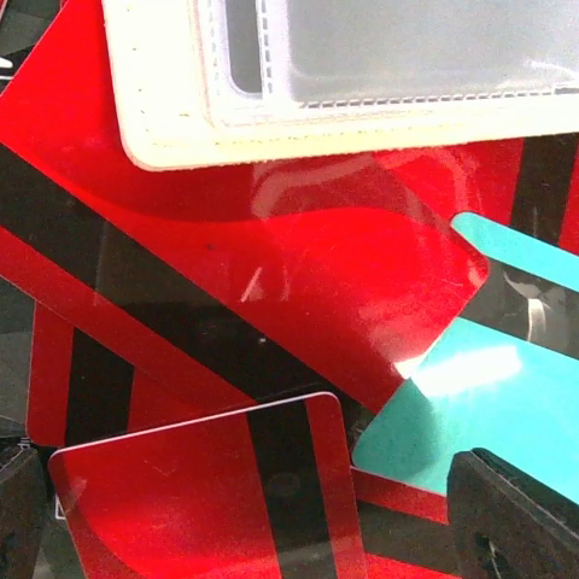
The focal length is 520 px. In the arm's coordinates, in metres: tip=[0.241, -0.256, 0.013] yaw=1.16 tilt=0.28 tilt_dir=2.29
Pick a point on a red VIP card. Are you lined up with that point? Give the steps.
Red VIP card: at (212, 497)
Going straight down, the gripper lands at: (246, 466)
Gap right in the picture ≈ -0.007 m
Gap up in the picture ≈ -0.006 m
Picture right, in the arm's axes = (cos(yaw), sin(yaw)) = (cos(1.16), sin(1.16)) = (0.399, 0.917)
Picture up, in the arm's axes = (-sin(yaw), cos(yaw)) = (-0.917, 0.399)
Move = gap right * picture right + gap up * picture up = -0.007 * (0.399, 0.917) + (-0.006) * (-0.917, 0.399) = (0.003, -0.009) m
New position = tip + move = (0.241, -0.256) + (0.003, -0.009) = (0.244, -0.265) m
Length of the move = sqrt(0.003^2 + (-0.009)^2) = 0.009 m
Lined up (within 0.02 m)? 0.009 < 0.02, so yes
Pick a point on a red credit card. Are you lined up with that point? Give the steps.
Red credit card: at (269, 278)
Going straight down, the gripper lands at: (246, 466)
Gap right in the picture ≈ 0.004 m
Gap up in the picture ≈ 0.036 m
Picture right, in the arm's axes = (cos(yaw), sin(yaw)) = (cos(1.16), sin(1.16)) = (0.399, 0.917)
Picture up, in the arm's axes = (-sin(yaw), cos(yaw)) = (-0.917, 0.399)
Move = gap right * picture right + gap up * picture up = 0.004 * (0.399, 0.917) + 0.036 * (-0.917, 0.399) = (-0.031, 0.018) m
New position = tip + move = (0.241, -0.256) + (-0.031, 0.018) = (0.210, -0.238) m
Length of the move = sqrt((-0.031)^2 + 0.018^2) = 0.036 m
Lined up (within 0.02 m)? 0.036 >= 0.02, so no
